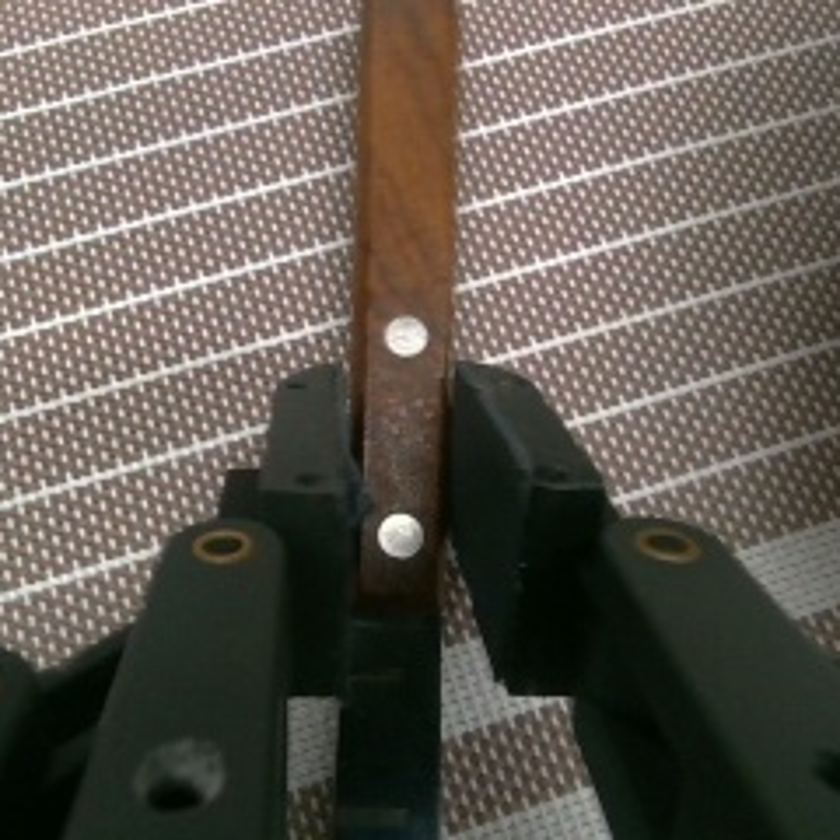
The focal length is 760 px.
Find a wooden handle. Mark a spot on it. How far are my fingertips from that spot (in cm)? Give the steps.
Where the fingertips would meet: pixel (385, 433), depth ≈ 11.2 cm
Wooden handle: pixel (407, 36), depth ≈ 10.0 cm
Ahead = object depth − fingertip depth = 10.0 − 11.2 = -1.2 cm
Right of the fingertips ≈ 0.2 cm
Down from the fingertips ≈ -5.3 cm
Distance = √(ahead² + right² + down²) = √((-1.2)² + 0.2² + (-5.3)²) = 5.4 cm
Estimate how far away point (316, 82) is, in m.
0.130
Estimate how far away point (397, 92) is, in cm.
10.0
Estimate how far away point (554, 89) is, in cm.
12.9
